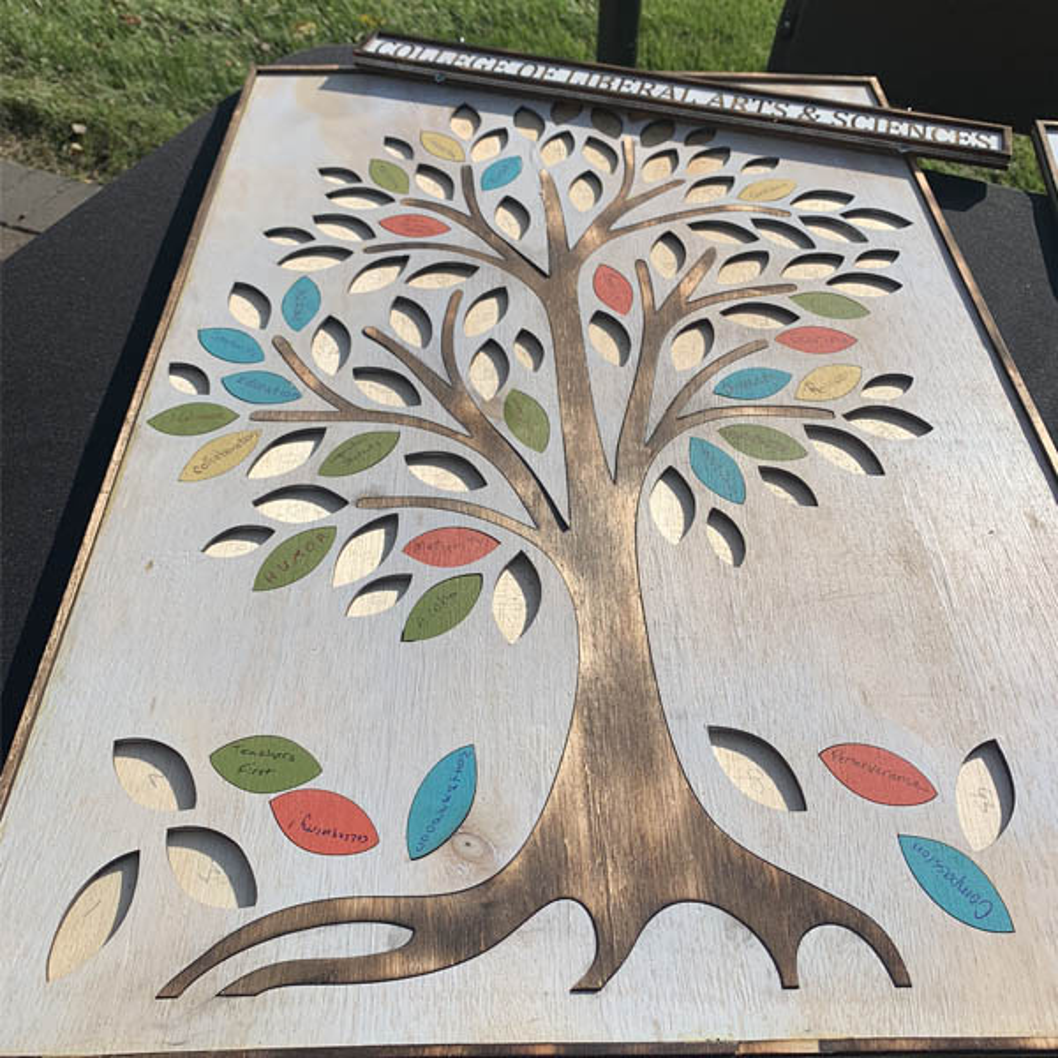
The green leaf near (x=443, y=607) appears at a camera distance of 0.818 meters.
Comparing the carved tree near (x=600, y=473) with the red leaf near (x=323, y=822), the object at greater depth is the carved tree.
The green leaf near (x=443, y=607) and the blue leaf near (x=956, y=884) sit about 0.341 meters from each other.
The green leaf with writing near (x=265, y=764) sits 0.755 meters from the camera.
